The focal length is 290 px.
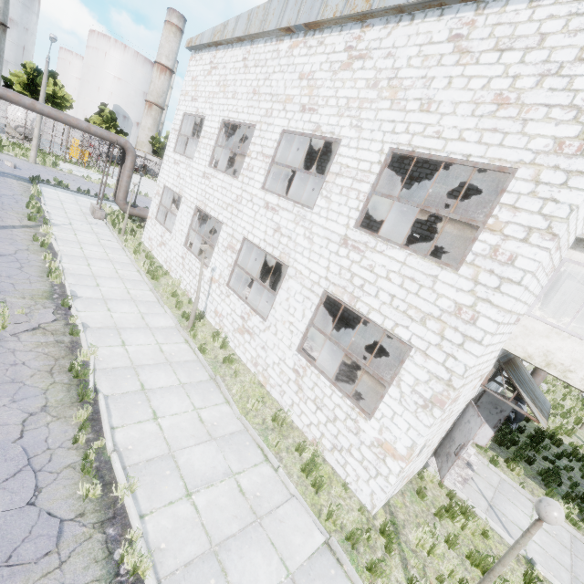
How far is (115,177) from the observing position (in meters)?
38.6

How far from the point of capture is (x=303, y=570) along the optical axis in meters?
5.20

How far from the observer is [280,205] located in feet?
32.4

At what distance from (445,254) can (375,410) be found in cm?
1086

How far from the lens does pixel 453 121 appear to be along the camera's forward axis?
630cm

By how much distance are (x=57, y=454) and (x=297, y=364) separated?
224 inches

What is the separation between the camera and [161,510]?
5.19 m

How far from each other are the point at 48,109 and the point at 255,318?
16603 millimetres

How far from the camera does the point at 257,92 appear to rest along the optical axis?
1131 cm

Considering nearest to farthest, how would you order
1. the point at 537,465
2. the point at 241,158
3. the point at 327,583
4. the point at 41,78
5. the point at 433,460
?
the point at 327,583 → the point at 433,460 → the point at 537,465 → the point at 241,158 → the point at 41,78

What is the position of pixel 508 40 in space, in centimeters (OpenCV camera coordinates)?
(424, -492, 572)

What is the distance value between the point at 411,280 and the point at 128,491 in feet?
22.5

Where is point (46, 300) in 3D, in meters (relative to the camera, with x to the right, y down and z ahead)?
(-7.82, 0.28, 9.29)

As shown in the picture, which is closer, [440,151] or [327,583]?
[327,583]

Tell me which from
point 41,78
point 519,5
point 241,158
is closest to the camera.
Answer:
point 519,5

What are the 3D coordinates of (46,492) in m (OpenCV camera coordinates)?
(-4.01, 3.27, 4.77)

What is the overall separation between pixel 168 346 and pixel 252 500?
216 inches

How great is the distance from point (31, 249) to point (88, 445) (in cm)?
1029

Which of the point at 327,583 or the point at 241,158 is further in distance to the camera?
the point at 241,158

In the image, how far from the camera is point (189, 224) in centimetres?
1437

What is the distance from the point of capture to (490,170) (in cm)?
582

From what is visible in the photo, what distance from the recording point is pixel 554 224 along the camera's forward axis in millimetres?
5031

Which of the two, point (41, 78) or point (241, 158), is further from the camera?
point (41, 78)
